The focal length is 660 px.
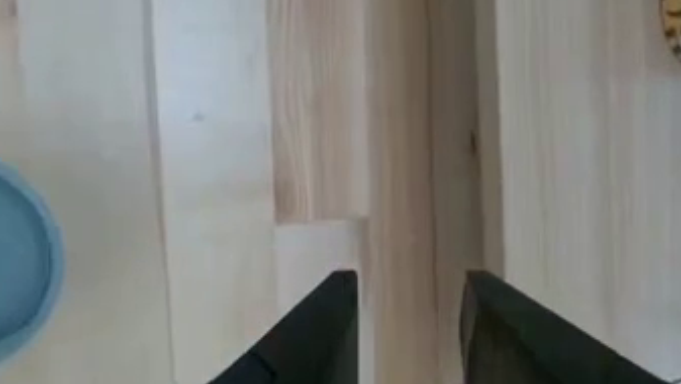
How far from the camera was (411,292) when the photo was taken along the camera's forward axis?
29.5 centimetres

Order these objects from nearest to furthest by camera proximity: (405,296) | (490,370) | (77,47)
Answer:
1. (490,370)
2. (77,47)
3. (405,296)

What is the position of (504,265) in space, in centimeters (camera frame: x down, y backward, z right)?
(3.0, -26.1, 6.6)

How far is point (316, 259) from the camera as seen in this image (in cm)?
27.1

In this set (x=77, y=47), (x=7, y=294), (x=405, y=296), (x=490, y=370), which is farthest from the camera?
(x=405, y=296)

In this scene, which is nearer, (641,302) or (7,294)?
(7,294)

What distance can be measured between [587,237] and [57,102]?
21.7 centimetres

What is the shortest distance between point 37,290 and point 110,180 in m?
0.05

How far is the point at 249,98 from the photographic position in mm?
254

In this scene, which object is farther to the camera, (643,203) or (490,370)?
(643,203)

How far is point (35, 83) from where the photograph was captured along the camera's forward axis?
0.707 feet

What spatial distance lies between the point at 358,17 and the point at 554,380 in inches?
9.09

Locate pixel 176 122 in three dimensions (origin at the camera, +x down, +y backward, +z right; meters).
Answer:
(-0.026, -0.240, -0.060)

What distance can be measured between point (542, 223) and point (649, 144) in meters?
0.08

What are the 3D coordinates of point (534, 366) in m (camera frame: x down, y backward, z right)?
(0.019, -0.072, 0.021)

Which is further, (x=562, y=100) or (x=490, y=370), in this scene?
(x=562, y=100)

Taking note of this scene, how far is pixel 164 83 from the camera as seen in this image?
9.33 inches

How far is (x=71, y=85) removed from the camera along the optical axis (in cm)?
22.1

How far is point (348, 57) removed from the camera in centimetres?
27.5

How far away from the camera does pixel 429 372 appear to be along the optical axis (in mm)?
301

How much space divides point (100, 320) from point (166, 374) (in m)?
0.03

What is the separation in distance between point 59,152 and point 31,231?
3.8cm

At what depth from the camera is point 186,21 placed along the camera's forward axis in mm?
241
